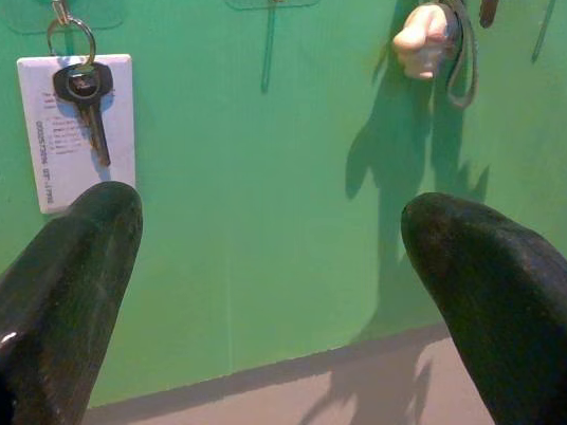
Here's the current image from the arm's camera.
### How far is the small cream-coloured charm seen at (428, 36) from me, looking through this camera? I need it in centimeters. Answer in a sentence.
In camera coordinates, the small cream-coloured charm seen at (428, 36) has a depth of 22.6 centimeters.

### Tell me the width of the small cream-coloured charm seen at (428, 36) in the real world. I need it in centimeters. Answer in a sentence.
The span of the small cream-coloured charm seen at (428, 36) from edge to edge is 3.8 centimeters.

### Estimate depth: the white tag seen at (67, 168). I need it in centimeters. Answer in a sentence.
The white tag seen at (67, 168) lies at roughly 22.7 centimeters from the camera.

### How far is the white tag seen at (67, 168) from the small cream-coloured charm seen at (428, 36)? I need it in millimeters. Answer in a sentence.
The estimated distance from the small cream-coloured charm seen at (428, 36) to the white tag seen at (67, 168) is 203 millimeters.

